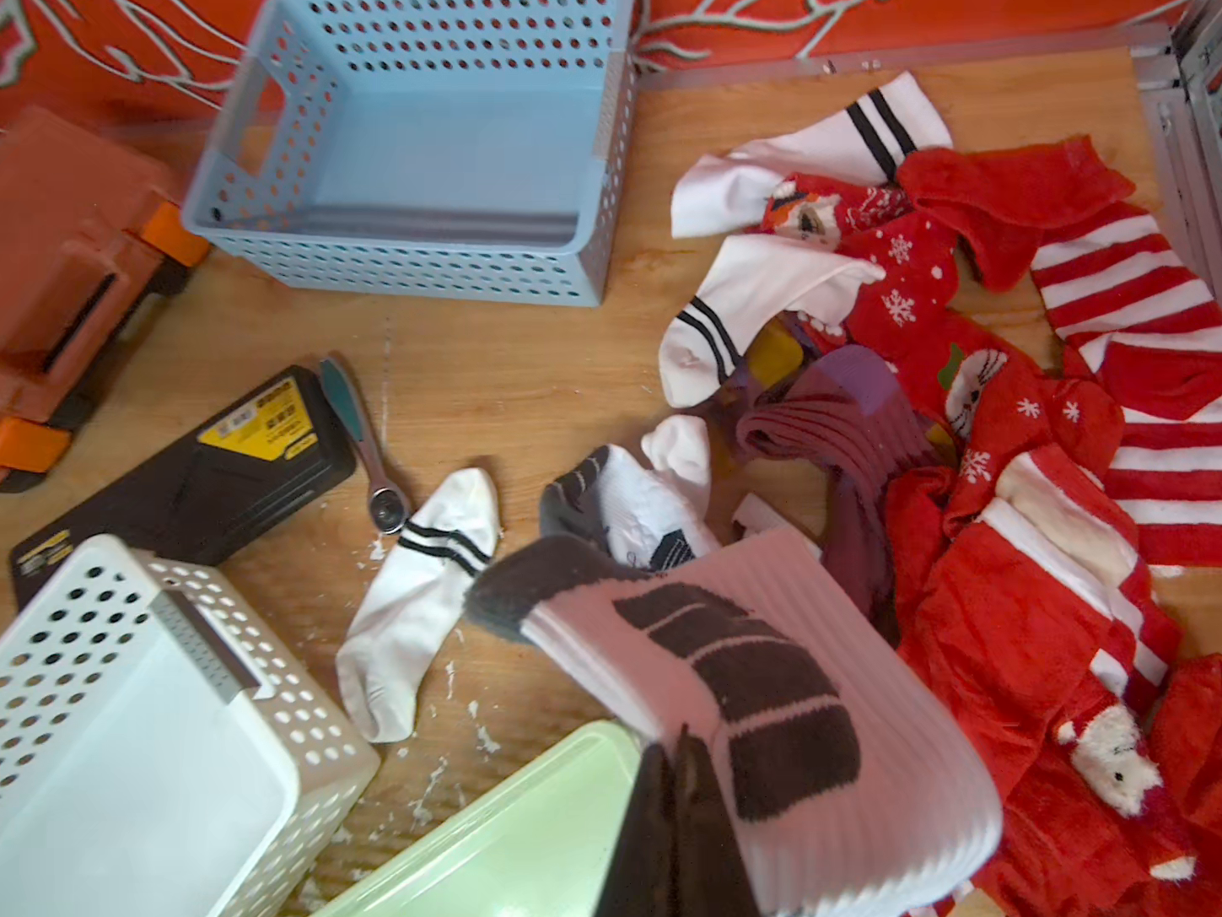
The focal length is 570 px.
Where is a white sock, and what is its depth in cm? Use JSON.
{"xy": [719, 197], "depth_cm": 38.8}
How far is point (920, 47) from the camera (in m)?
0.460
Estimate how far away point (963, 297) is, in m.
0.394
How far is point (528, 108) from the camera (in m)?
0.488
